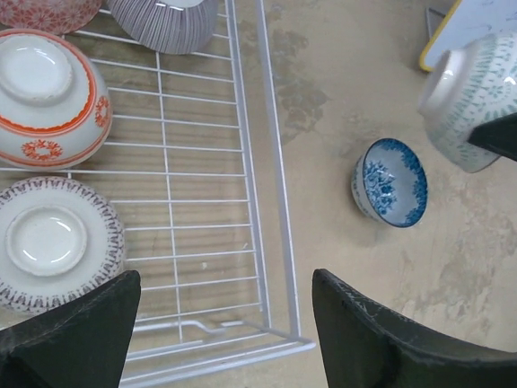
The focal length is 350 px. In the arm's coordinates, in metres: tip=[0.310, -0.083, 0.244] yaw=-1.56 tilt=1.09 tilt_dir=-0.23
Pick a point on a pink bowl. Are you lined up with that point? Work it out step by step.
Pink bowl: pixel (57, 17)
Where the gripper would land if lowered straight down: (139, 286)
Gap right in the image ≈ -0.092 m
Gap up in the image ≈ 0.219 m
Image right, in the arm's axes = (cos(yaw), sin(yaw)) = (cos(-1.56), sin(-1.56)) = (0.011, -1.000)
Image up, in the arm's axes = (-sin(yaw), cos(yaw)) = (1.000, 0.011)
Move = gap right * image right + gap up * image up = -0.092 * (0.011, -1.000) + 0.219 * (1.000, 0.011) = (0.218, 0.094) m
Target = tip + move = (0.310, -0.083) + (0.218, 0.094) = (0.528, 0.011) m
Length of the move = sqrt(0.218^2 + 0.094^2) = 0.237 m
Lined up (within 0.02 m)? 0.237 >= 0.02, so no
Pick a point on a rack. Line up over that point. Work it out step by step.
Rack: pixel (173, 168)
Where the gripper would land if lowered straight down: (139, 286)
Gap right in the image ≈ 0.028 m
Gap up in the image ≈ 0.127 m
Image right, in the arm's axes = (cos(yaw), sin(yaw)) = (cos(-1.56), sin(-1.56)) = (0.011, -1.000)
Image up, in the arm's axes = (-sin(yaw), cos(yaw)) = (1.000, 0.011)
Move = gap right * image right + gap up * image up = 0.028 * (0.011, -1.000) + 0.127 * (1.000, 0.011) = (0.127, -0.027) m
Target = tip + move = (0.310, -0.083) + (0.127, -0.027) = (0.437, -0.110) m
Length of the move = sqrt(0.127^2 + (-0.027)^2) = 0.130 m
Lined up already (within 0.02 m)? 0.130 >= 0.02, so no
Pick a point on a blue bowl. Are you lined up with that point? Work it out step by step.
Blue bowl: pixel (389, 177)
Where the gripper would land if lowered straight down: (139, 286)
Gap right in the image ≈ 0.333 m
Gap up in the image ≈ 0.152 m
Image right, in the arm's axes = (cos(yaw), sin(yaw)) = (cos(-1.56), sin(-1.56)) = (0.011, -1.000)
Image up, in the arm's axes = (-sin(yaw), cos(yaw)) = (1.000, 0.011)
Move = gap right * image right + gap up * image up = 0.333 * (0.011, -1.000) + 0.152 * (1.000, 0.011) = (0.156, -0.331) m
Target = tip + move = (0.310, -0.083) + (0.156, -0.331) = (0.466, -0.414) m
Length of the move = sqrt(0.156^2 + (-0.331)^2) = 0.366 m
Lined up (within 0.02 m)? 0.366 >= 0.02, so no
